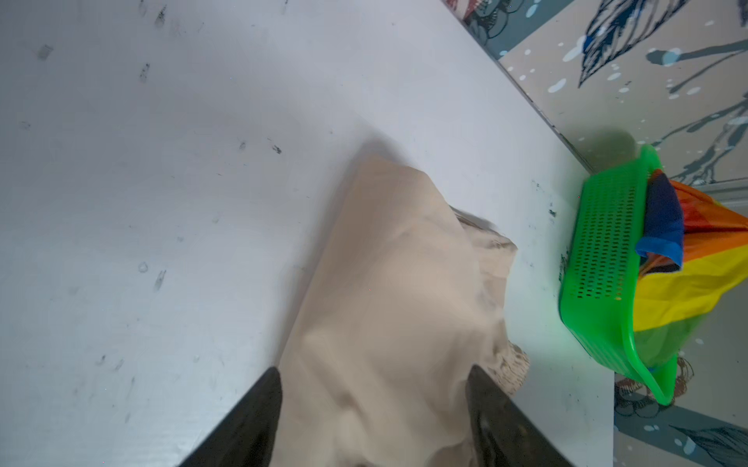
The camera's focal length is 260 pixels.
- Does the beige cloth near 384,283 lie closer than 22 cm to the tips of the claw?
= yes
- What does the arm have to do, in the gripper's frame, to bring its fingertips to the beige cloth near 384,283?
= right: 1.0 cm / down: 2.6 cm / forward: 8.6 cm
